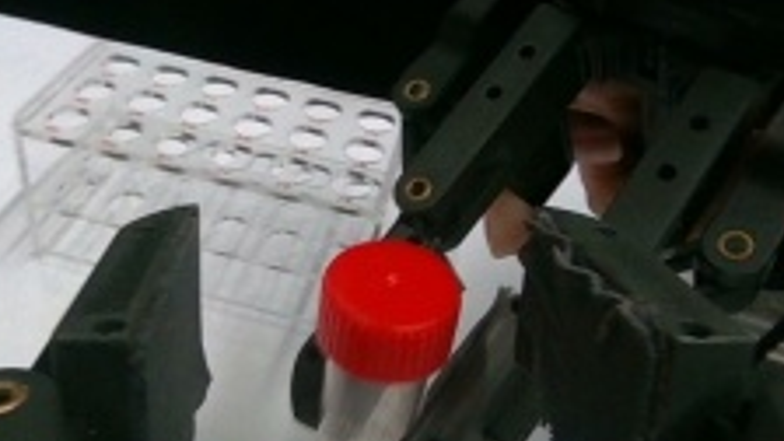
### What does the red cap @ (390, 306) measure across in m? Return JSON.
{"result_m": 0.020}

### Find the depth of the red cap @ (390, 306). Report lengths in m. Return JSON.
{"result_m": 0.111}

